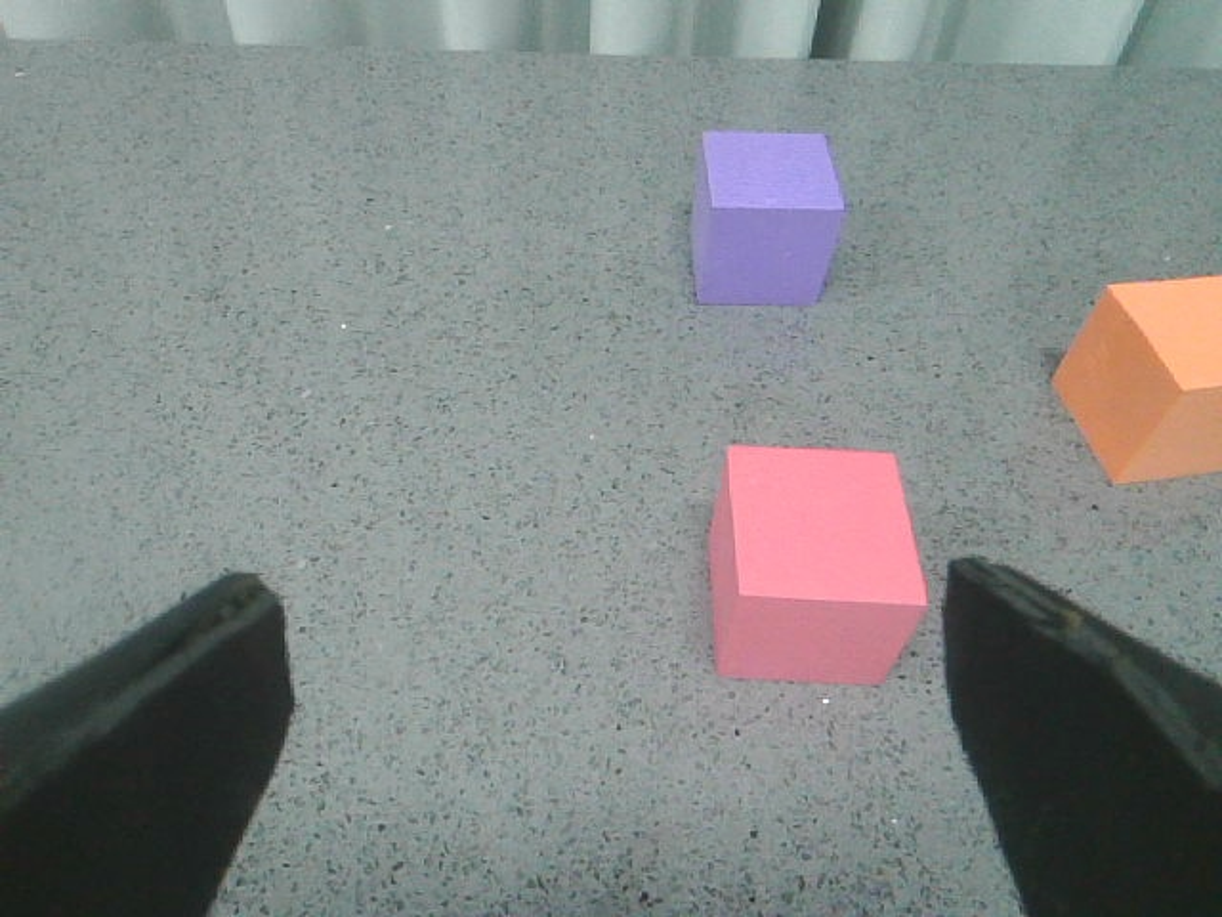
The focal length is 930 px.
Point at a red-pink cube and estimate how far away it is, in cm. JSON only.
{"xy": [821, 600], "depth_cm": 29.3}
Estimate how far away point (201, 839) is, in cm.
8.1
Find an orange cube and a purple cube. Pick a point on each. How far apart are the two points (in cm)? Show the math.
Orange cube: at (1138, 377), depth ≈ 38.1 cm
Purple cube: at (770, 205), depth ≈ 42.3 cm
Gap in the image plane ≈ 16.2 cm
Depth gap = 42.3 - 38.1 = 4.2 cm
Distance = sqrt(gap in the image plane^2 + depth gap^2) = sqrt(16.2^2 + 4.2^2) = 16.7 cm
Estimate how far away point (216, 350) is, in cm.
43.3
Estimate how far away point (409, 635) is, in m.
0.345
